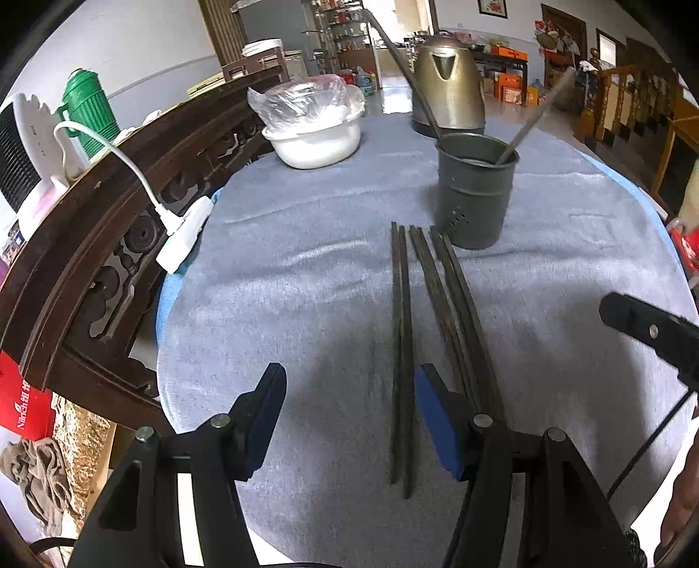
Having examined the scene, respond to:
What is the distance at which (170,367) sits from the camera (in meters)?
0.23

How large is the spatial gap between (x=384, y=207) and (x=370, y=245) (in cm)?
7.2

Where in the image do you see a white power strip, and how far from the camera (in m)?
(184, 236), 0.307 m

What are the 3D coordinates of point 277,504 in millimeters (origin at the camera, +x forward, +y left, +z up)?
(151, 53, -152)

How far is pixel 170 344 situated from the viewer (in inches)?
9.83

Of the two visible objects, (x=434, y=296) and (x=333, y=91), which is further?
(x=333, y=91)

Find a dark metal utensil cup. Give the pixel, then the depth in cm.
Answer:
(475, 190), 19.9 cm

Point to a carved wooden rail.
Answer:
(88,245)

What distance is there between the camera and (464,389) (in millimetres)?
180

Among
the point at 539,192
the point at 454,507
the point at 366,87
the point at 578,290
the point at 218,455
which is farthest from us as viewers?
the point at 366,87

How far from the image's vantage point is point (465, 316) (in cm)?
21.3

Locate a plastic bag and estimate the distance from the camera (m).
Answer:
(313, 127), 0.341 m

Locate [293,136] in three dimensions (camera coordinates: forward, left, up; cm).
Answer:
(35.4, 8.6, 25.3)

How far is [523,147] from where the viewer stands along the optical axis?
0.39 meters

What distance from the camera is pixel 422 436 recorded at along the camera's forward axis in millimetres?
166

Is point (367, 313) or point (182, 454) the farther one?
point (367, 313)

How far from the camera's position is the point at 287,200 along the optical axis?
1.218ft

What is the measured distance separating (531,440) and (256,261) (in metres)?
0.31

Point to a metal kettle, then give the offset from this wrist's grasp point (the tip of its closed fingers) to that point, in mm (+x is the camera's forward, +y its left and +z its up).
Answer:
(448, 85), offset (209, -177, 416)

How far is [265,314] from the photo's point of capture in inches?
9.94

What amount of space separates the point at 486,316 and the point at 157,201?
42.4cm

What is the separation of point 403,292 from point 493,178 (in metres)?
0.13
